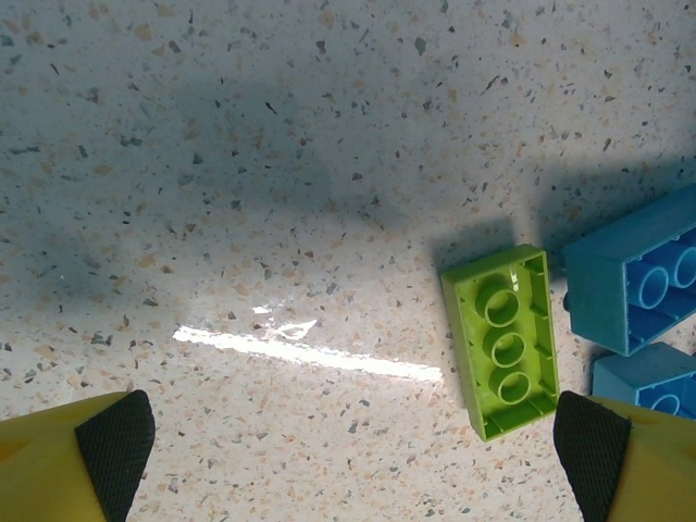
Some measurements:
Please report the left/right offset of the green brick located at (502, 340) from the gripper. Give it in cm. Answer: 5.1 centimetres right, approximately.
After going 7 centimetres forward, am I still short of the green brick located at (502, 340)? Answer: no
